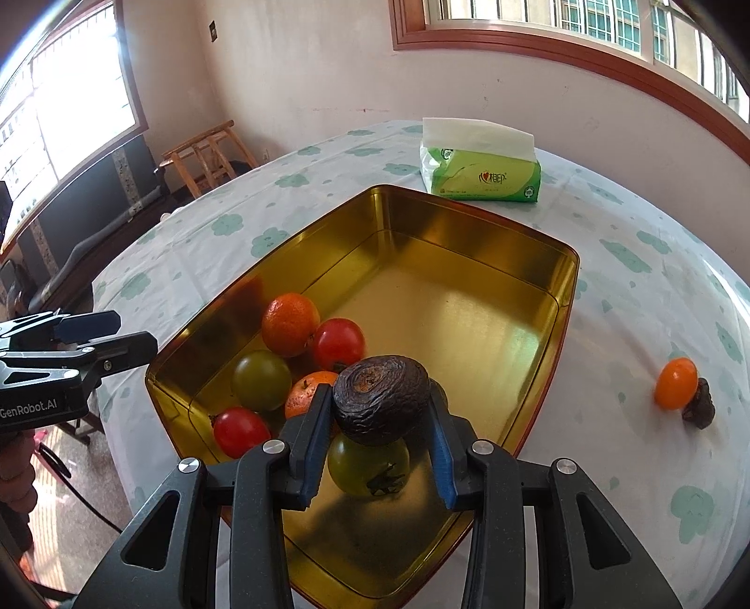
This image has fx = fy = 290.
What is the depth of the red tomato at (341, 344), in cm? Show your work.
True size ≈ 3.0 cm
Endpoints: (313, 343), (365, 346)
Size in the image = √((365 − 313)² + (346 − 343)²) = 52 px
Depth = focal length × true size ÷ size in the image = 290 × 3.0 ÷ 52 = 16.7 cm
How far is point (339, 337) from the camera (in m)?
0.159
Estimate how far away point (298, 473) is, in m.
0.069
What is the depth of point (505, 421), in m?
0.143
